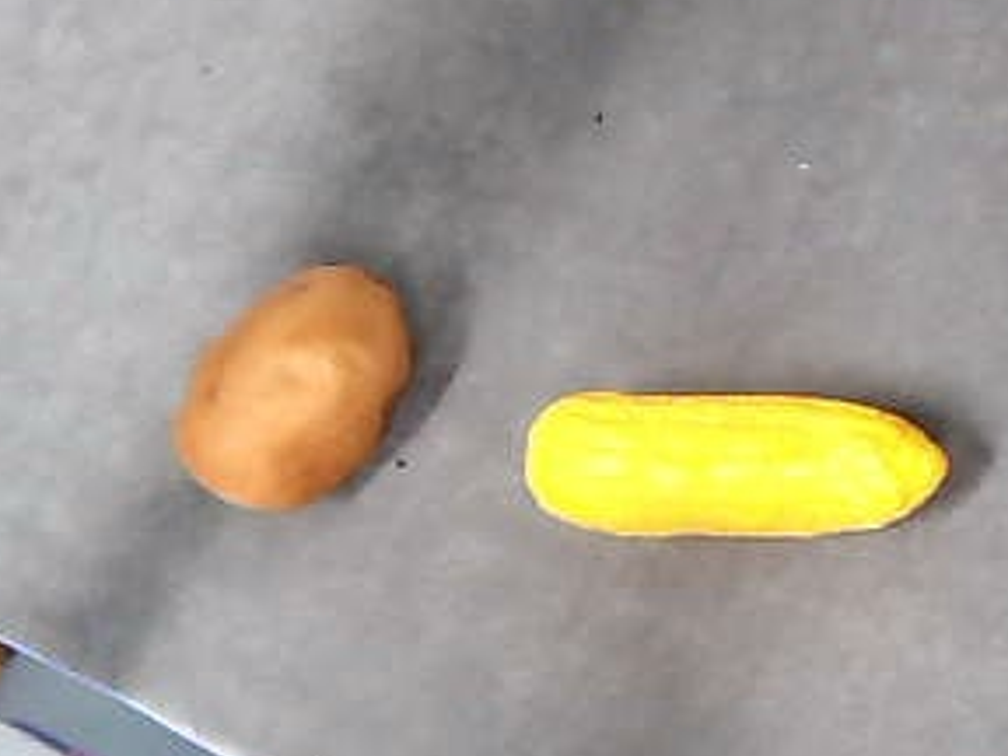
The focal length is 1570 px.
- Suppose an object were set at the exact midpoint of the yellow corn cob near (621, 463) and the rounded orange-brown vegetable near (295, 386). Would it show up right of the yellow corn cob near (621, 463) in the image?
- no
- Would 'it's to the left of the rounded orange-brown vegetable near (295, 386)' be a correct hint for locating the yellow corn cob near (621, 463) in this photo?
- no
